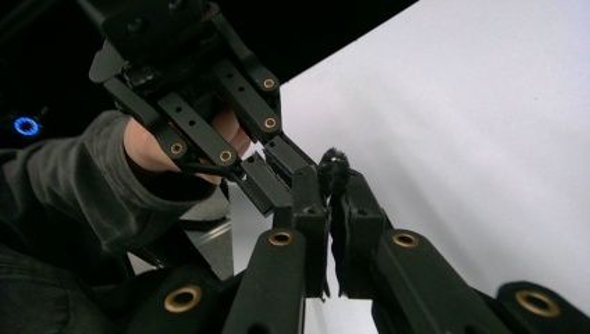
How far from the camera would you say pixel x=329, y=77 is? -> 0.438 m
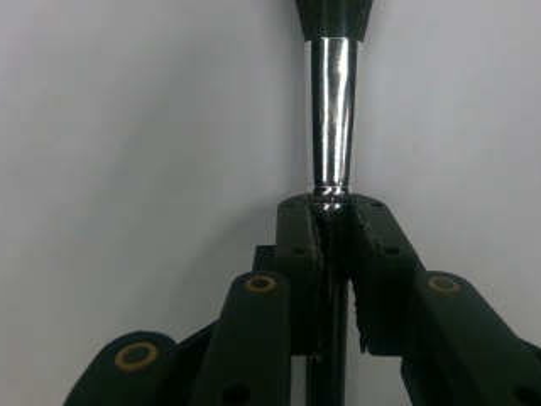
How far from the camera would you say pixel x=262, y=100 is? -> 0.109 m
